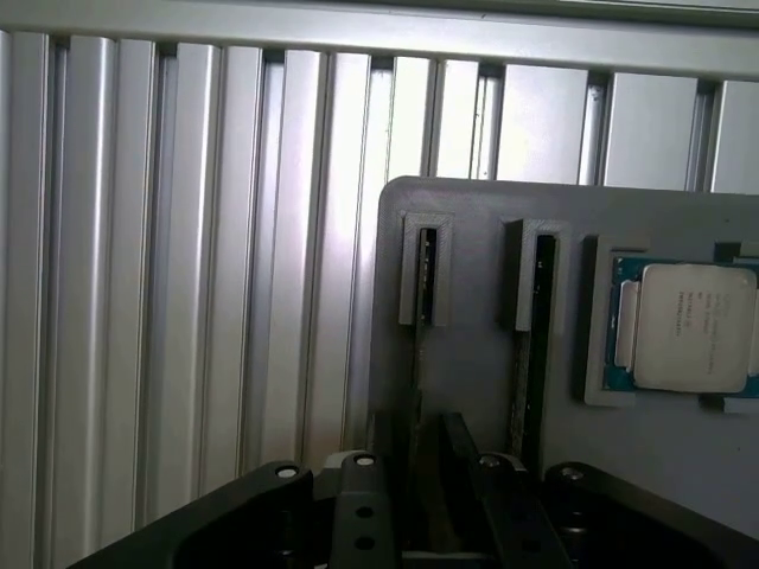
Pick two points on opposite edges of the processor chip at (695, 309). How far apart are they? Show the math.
True size ≈ 4.2 cm
Edge pixels: (689, 392), (699, 264)
Size in pixels = √((699 - 689)² + (392 - 264)²) = 128 px
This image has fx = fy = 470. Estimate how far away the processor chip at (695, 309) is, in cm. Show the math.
Depth = focal length · true size / size in pixels = 470 · 4.2 / 128 = 15.4 cm
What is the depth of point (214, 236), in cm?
17.7
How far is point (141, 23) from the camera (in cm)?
17.1
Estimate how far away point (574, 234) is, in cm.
16.4
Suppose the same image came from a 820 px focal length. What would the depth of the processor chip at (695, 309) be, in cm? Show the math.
Depth = focal length · true size / size in pixels = 820 · 4.2 / 128 = 26.9 cm
